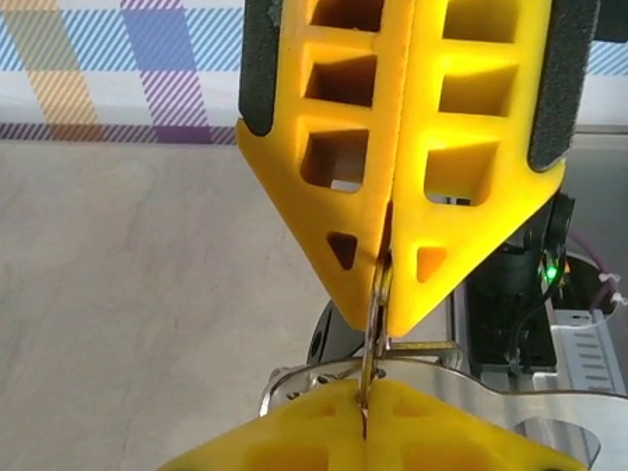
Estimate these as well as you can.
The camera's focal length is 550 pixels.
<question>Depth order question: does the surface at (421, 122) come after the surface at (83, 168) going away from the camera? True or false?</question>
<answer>false</answer>
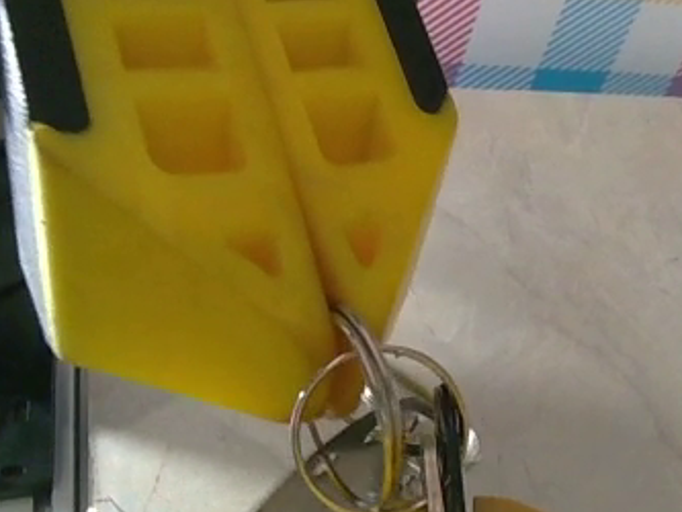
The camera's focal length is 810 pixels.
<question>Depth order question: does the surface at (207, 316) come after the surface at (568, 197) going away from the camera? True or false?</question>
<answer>false</answer>
